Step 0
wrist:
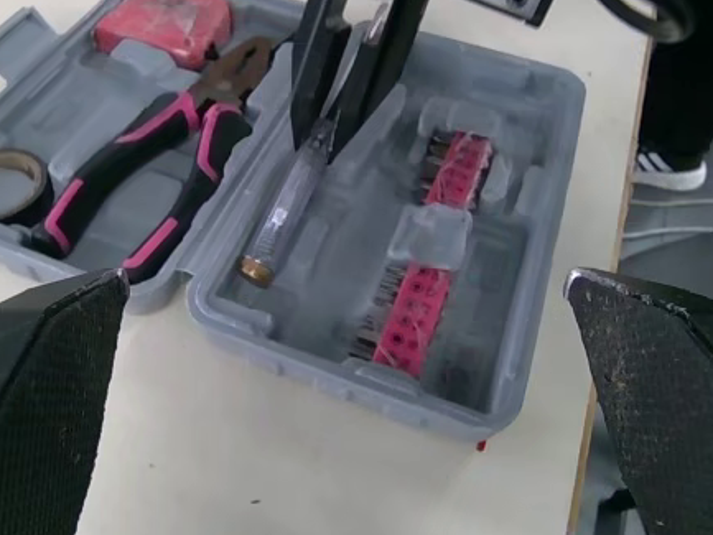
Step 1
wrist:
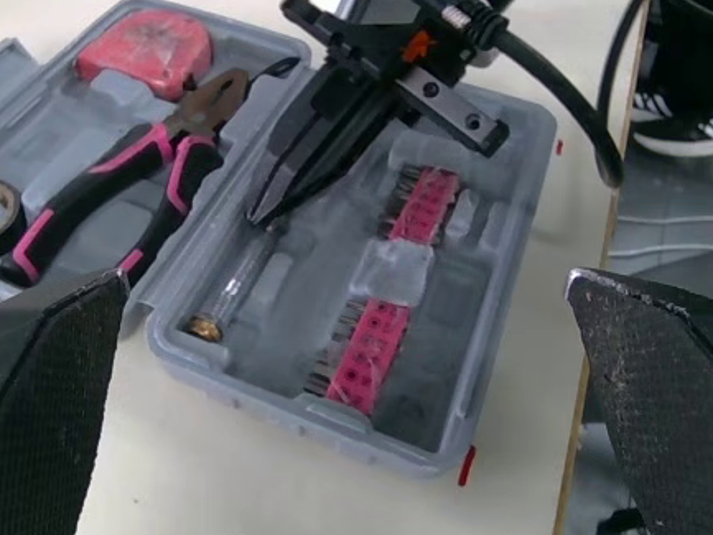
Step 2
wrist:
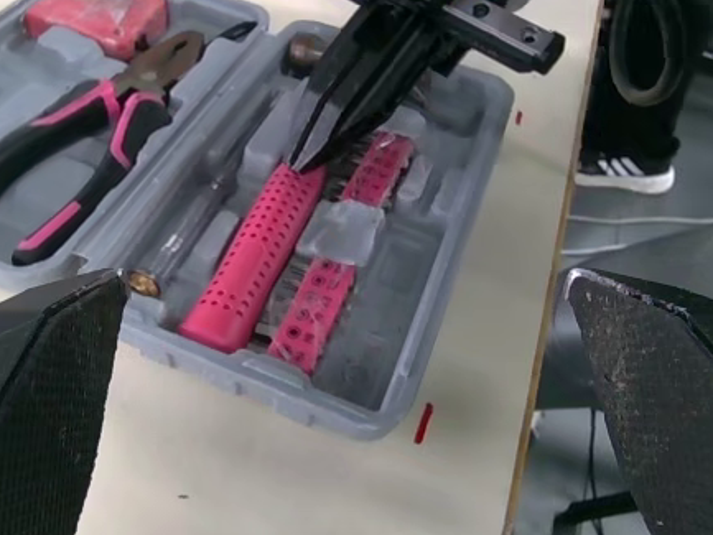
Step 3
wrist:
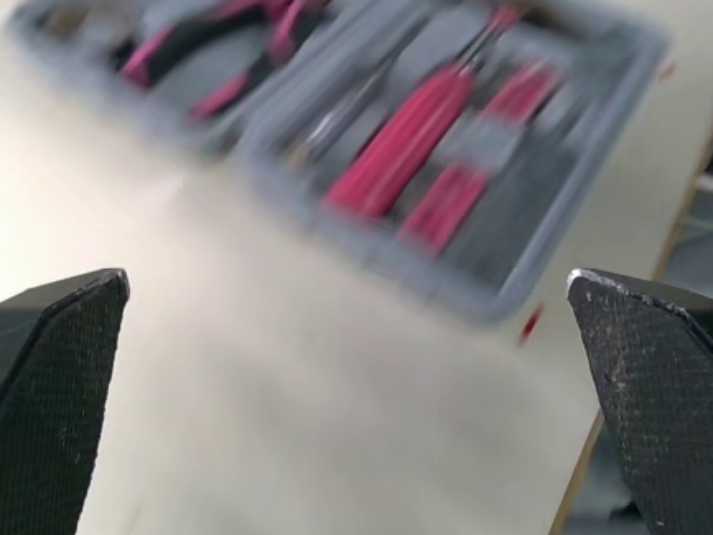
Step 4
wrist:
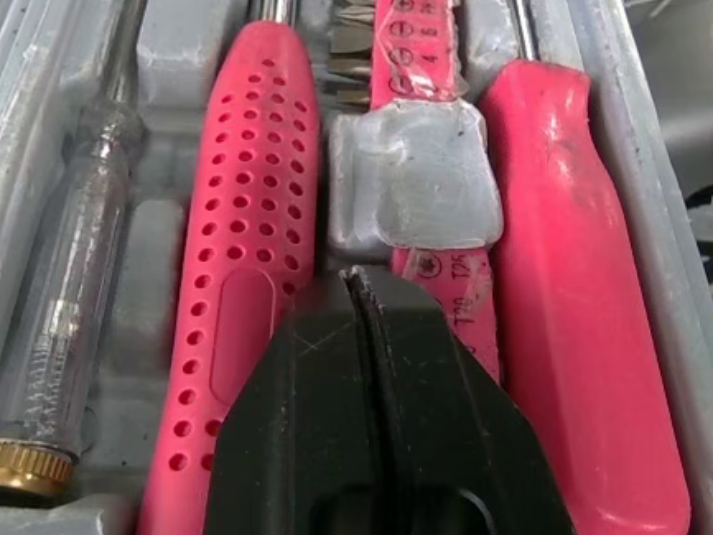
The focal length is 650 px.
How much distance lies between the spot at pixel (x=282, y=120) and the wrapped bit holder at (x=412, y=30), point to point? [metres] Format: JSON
{"estimate_m": 0.036}
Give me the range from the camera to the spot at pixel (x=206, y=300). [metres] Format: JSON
{"estimate_m": 0.092}
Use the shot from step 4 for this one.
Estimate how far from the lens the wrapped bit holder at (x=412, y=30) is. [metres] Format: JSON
{"estimate_m": 0.127}
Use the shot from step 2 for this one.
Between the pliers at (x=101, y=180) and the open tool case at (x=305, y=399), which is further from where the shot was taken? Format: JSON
{"estimate": "pliers"}
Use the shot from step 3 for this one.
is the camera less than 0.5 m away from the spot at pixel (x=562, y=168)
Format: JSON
{"estimate": true}
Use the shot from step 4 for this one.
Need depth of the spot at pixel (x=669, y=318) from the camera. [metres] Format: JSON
{"estimate_m": 0.106}
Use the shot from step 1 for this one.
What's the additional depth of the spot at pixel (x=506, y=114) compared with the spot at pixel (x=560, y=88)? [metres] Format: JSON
{"estimate_m": 0.108}
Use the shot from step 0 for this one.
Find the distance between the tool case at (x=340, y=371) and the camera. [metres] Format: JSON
{"estimate_m": 0.213}
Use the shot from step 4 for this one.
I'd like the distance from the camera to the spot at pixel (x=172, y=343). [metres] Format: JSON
{"estimate_m": 0.100}
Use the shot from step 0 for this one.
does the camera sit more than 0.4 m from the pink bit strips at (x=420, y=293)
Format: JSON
{"estimate": false}
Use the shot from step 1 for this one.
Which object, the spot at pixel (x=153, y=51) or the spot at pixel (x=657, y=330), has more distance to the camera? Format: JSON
{"estimate": "spot at pixel (x=153, y=51)"}
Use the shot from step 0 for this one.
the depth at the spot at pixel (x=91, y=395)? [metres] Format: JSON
{"estimate_m": 0.083}
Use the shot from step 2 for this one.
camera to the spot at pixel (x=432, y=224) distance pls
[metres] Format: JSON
{"estimate_m": 0.267}
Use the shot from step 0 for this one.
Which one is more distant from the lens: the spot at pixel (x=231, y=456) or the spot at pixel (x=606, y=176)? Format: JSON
{"estimate": "spot at pixel (x=606, y=176)"}
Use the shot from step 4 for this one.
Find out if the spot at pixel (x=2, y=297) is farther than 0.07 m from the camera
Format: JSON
{"estimate": true}
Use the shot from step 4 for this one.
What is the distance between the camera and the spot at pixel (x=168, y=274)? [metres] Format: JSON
{"estimate_m": 0.103}
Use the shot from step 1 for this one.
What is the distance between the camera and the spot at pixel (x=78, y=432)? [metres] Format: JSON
{"estimate_m": 0.079}
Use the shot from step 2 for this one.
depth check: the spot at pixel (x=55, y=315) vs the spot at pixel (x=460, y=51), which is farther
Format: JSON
{"estimate": "spot at pixel (x=460, y=51)"}
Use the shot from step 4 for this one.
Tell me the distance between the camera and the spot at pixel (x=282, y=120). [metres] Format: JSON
{"estimate_m": 0.110}
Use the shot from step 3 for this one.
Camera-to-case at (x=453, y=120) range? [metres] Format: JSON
{"estimate_m": 0.273}
